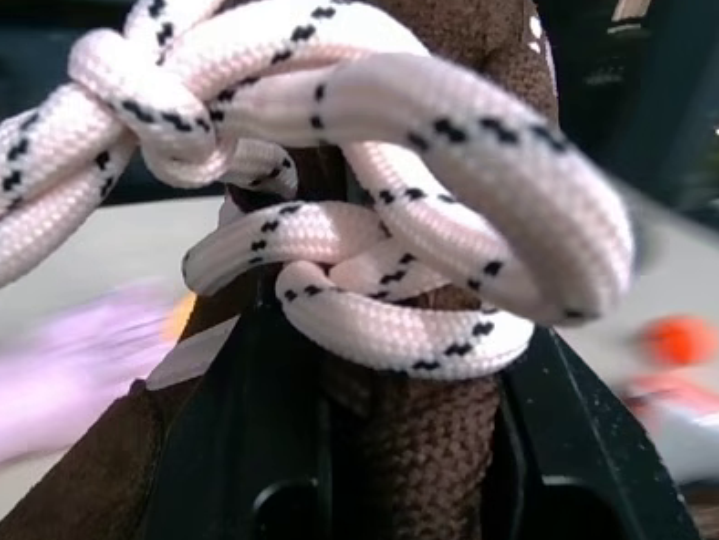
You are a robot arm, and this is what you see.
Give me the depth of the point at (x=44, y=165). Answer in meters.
Around 0.062 m

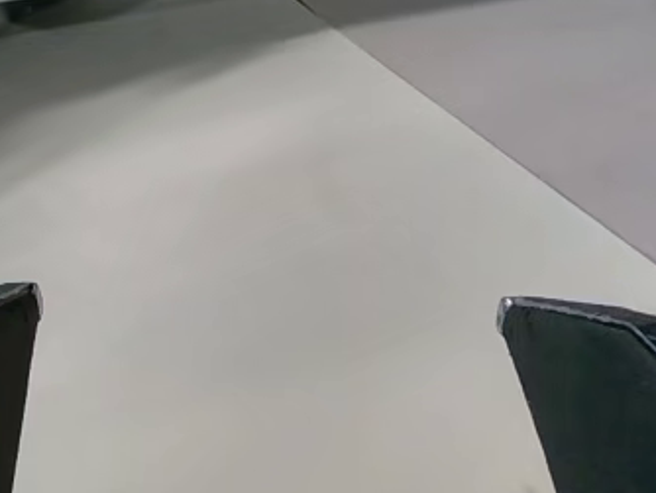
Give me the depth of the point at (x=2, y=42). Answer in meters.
Around 0.437 m

